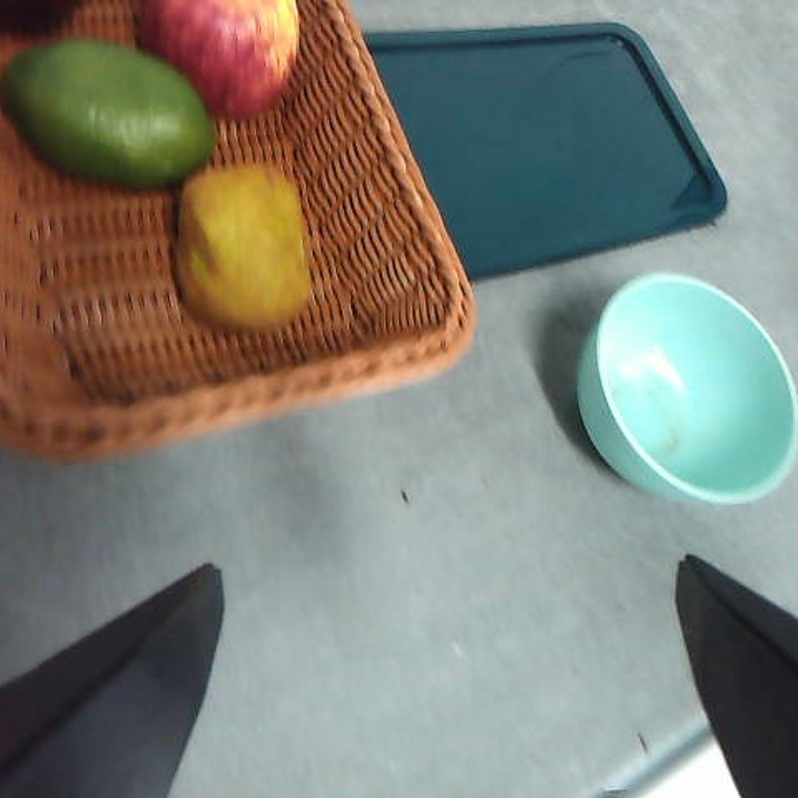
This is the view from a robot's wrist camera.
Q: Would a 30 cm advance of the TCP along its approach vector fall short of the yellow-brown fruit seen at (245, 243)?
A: No.
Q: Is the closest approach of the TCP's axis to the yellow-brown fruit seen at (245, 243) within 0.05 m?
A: No.
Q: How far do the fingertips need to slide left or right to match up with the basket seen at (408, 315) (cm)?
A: left 2.2
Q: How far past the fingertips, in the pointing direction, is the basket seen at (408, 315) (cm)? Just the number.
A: 23.3
